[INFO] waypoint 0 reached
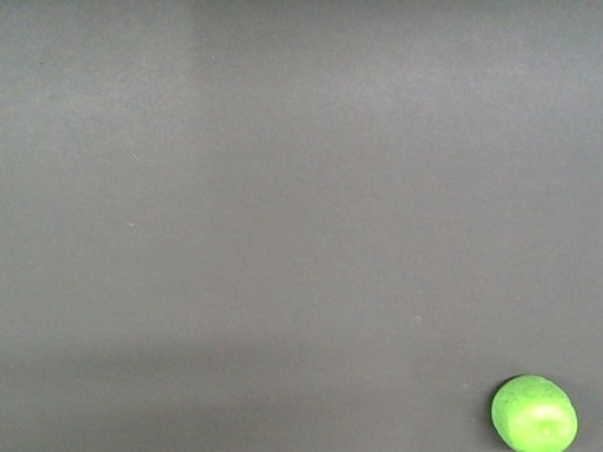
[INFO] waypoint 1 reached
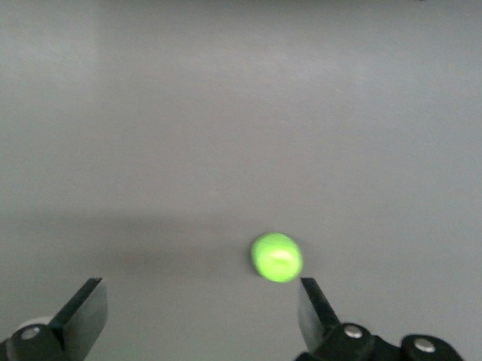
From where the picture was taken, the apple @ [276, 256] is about 50.4 cm away.
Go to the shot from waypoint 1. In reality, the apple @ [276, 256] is 8.0 cm wide.
